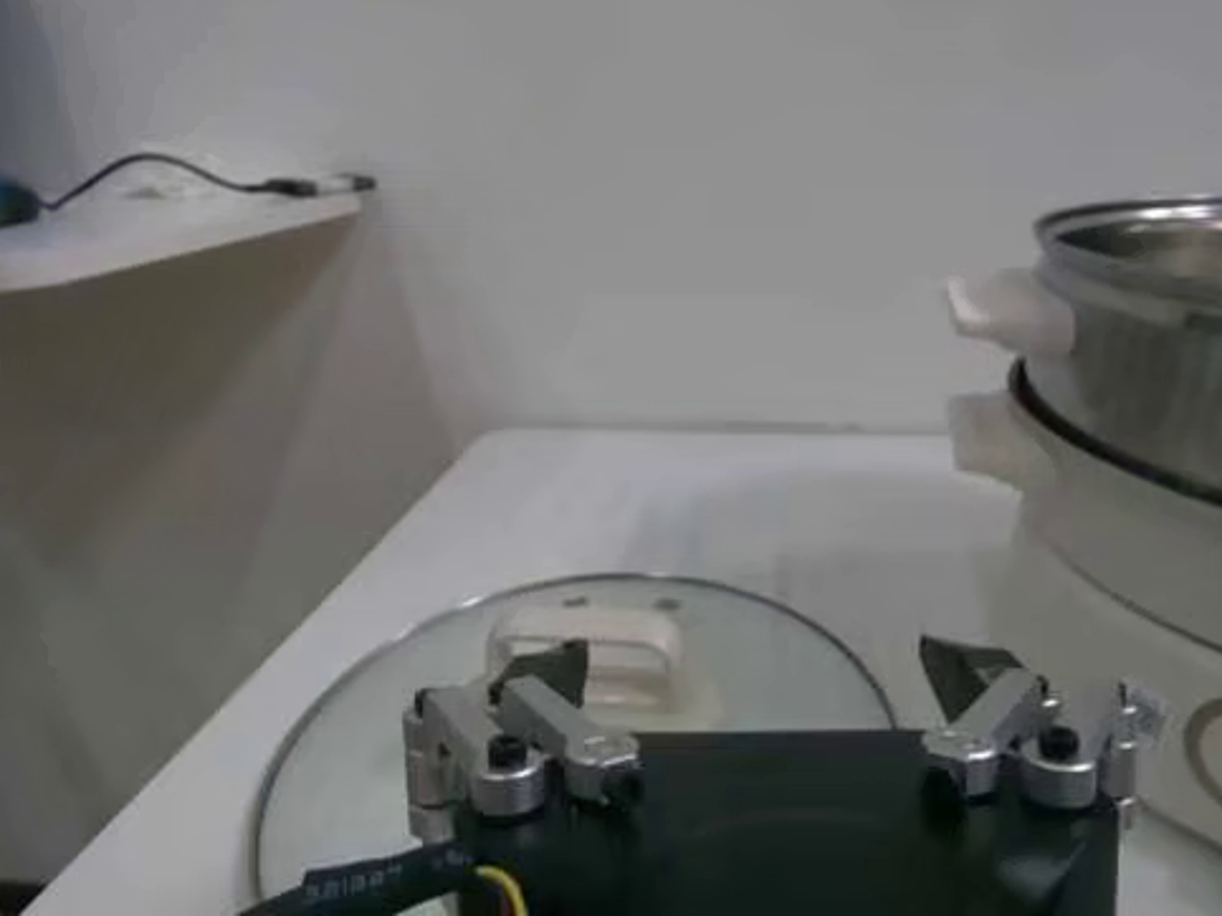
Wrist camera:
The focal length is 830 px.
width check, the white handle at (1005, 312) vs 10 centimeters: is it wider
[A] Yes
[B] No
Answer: [B]
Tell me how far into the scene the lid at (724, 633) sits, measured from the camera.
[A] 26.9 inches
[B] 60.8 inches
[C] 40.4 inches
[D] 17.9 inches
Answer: [D]
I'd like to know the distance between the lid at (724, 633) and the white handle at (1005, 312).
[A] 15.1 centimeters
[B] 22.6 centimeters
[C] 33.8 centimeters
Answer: [B]
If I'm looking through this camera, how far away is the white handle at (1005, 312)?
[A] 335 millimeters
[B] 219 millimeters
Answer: [A]
